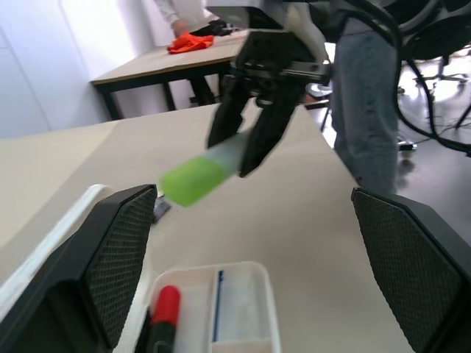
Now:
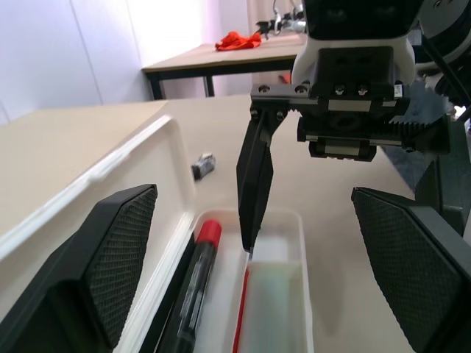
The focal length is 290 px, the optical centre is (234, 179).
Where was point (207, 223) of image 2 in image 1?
[163, 291]
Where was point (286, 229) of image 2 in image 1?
[252, 287]
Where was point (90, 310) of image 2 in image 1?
on the gripper
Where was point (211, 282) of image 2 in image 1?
out of view
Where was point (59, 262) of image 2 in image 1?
on the gripper
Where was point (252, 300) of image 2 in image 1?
out of view
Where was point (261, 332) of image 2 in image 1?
out of view
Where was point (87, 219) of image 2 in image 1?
on the gripper
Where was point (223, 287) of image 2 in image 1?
out of view
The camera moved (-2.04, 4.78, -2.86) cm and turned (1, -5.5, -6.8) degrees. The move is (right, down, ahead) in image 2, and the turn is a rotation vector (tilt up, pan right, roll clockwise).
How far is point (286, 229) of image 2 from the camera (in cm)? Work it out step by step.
Same point in image 1: (252, 287)
Lens distortion: small
With the camera's turn undone = (252, 287) rotated by (-1, 5.5, 6.8) degrees = (267, 297)
Parallax in y = 297 - 229 = 68 px
Pixels from centre = 297 - 179 = 118 px
Depth = (focal length * move down - pixels from centre * move ahead) / parallax = (290 * 4.78 - 118 * (-2.86)) / 68 = (1386.2 - (-337.48)) / 68 = 1723.68 / 68 = 25.3 cm
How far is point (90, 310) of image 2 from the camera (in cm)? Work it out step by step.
Same point in image 1: it moves with the camera, so can't triangulate
Estimated depth ~ 5.9 cm
